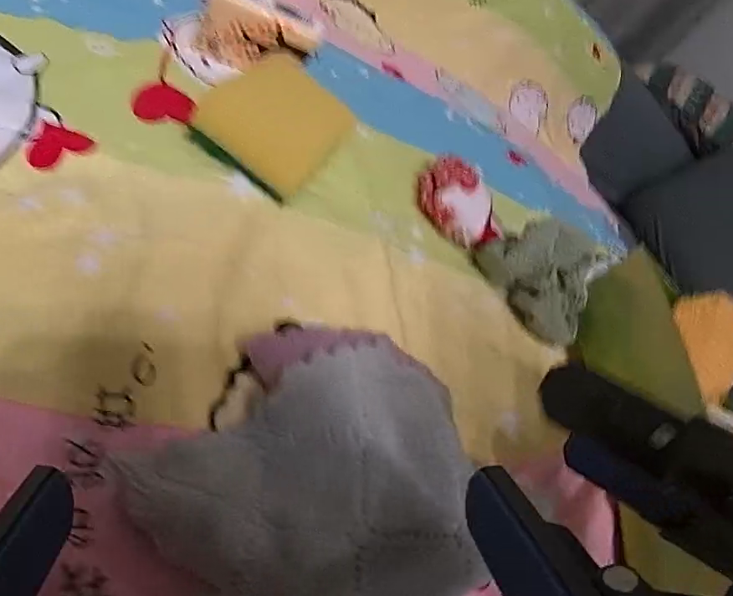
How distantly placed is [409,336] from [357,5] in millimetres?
445

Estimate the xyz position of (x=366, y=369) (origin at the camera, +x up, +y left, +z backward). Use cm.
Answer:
(-2.5, 0.0, -17.8)

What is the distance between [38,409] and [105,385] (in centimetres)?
2.4

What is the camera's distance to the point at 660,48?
1233mm

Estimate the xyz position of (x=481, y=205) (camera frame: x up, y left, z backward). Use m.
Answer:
(0.059, -0.075, -0.323)

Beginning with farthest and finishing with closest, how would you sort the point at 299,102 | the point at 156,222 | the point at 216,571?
the point at 299,102 > the point at 156,222 > the point at 216,571

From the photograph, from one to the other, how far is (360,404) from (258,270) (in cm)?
8.2

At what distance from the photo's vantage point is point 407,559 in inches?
5.18

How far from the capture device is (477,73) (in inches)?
24.43

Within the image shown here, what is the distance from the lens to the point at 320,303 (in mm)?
227

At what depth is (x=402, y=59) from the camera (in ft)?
1.687

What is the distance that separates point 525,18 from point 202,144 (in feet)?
1.855

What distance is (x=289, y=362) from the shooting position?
0.582 feet

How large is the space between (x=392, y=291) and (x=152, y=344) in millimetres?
132

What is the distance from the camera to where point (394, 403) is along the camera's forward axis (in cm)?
17.0

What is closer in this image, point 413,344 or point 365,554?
point 365,554

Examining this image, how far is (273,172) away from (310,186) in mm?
40

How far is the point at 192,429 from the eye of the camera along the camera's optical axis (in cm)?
15.7

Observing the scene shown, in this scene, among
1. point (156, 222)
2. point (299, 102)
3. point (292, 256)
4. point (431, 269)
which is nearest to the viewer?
point (156, 222)

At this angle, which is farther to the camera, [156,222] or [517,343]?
[517,343]

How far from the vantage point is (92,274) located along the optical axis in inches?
6.51

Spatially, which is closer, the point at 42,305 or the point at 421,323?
the point at 42,305

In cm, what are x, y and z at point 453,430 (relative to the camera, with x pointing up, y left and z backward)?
(-4.6, -3.1, -17.4)
